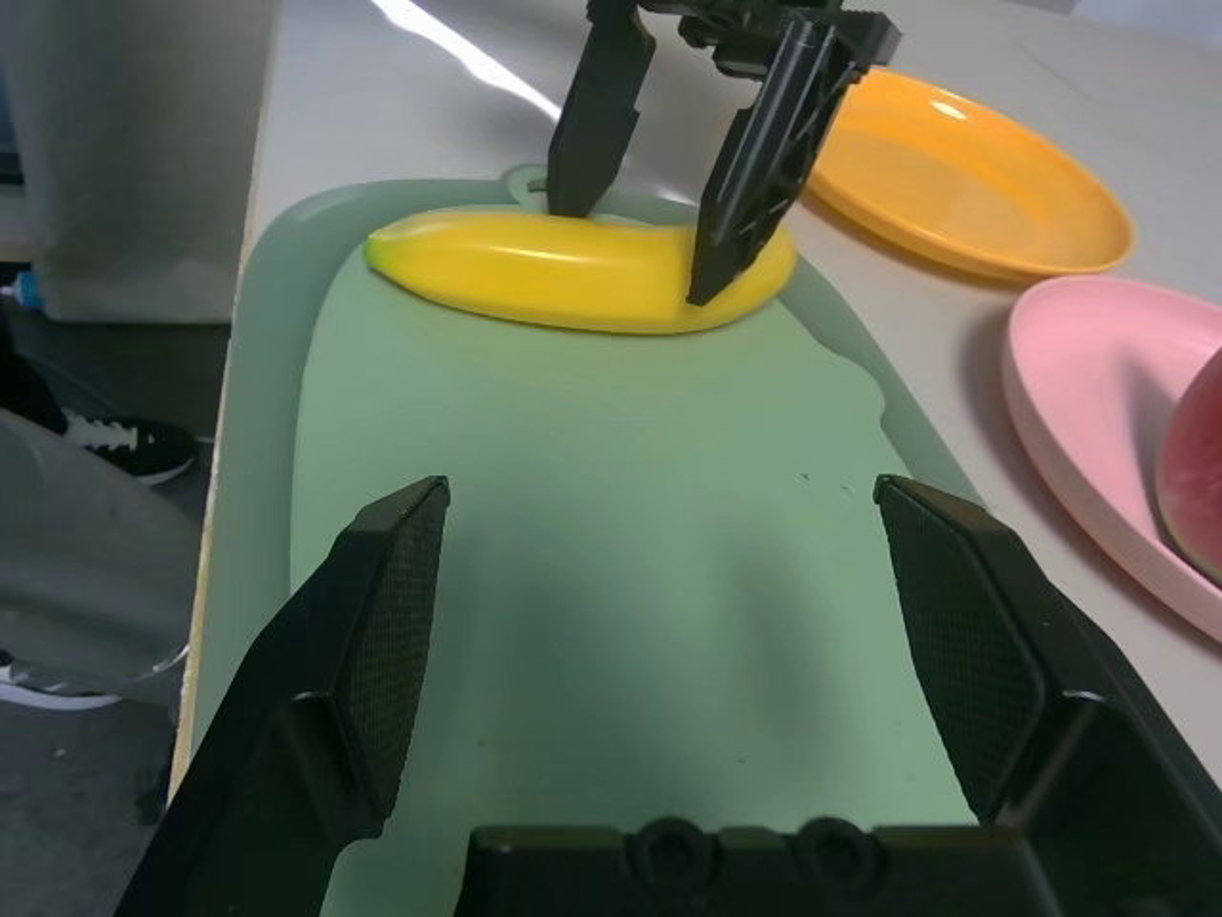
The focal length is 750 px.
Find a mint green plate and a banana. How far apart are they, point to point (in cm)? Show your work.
Mint green plate: pixel (669, 631), depth ≈ 18.9 cm
Banana: pixel (510, 266), depth ≈ 24.1 cm
Difference in the image plane ≈ 11.5 cm
Depth difference = 24.1 − 18.9 = 5.2 cm
Total distance = √(difference in the image plane² + depth difference²) = √(11.5² + 5.2²) = 12.6 cm
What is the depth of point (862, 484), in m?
0.24
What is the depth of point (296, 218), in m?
0.26
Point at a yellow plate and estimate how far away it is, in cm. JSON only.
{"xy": [961, 186], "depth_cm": 40.9}
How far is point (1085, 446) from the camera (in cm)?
26.9
